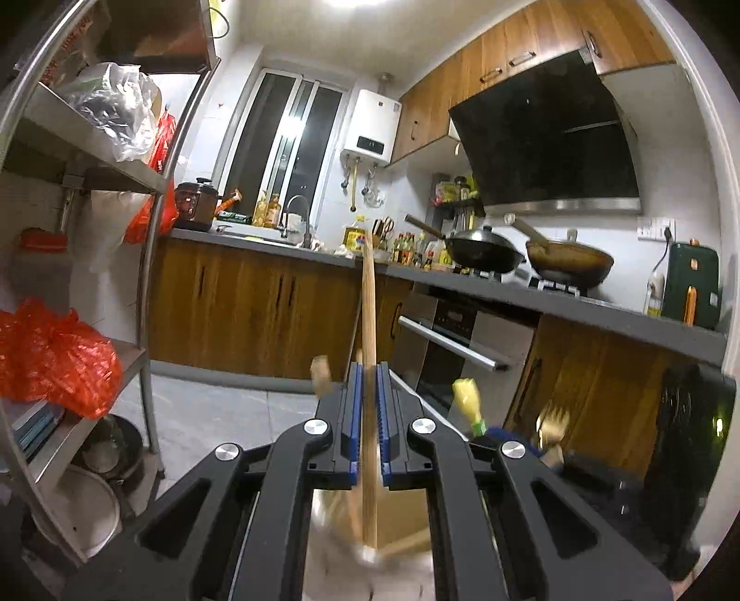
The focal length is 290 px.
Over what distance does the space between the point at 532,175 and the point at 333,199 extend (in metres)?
1.34

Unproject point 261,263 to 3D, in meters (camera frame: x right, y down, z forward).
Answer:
(-0.511, -0.193, 1.316)

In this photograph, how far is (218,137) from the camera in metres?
1.44

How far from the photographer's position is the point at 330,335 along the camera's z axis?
1.51 metres

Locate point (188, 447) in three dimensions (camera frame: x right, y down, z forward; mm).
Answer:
(-677, 547, 825)

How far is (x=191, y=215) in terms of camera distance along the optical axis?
1.23 metres

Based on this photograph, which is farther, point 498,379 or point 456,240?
point 456,240

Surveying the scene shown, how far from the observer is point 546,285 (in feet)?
2.65

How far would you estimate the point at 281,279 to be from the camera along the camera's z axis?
136.5 cm

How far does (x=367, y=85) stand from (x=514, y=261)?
6.050 ft

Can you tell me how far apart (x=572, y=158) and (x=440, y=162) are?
94.6cm

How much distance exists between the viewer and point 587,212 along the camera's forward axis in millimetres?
878

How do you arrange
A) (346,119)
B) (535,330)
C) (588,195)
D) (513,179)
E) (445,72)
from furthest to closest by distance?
(346,119) > (445,72) > (513,179) > (588,195) > (535,330)

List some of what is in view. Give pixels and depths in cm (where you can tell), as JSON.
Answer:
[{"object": "blurred pale cup", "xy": [333, 514]}, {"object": "grey counter", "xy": [579, 304], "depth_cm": 42.0}, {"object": "long wooden chopstick", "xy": [368, 296]}]

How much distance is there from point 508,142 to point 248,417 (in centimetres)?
173.4

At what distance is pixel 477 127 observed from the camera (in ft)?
3.68

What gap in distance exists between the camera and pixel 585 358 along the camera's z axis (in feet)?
1.35

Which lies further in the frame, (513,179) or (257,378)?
(257,378)
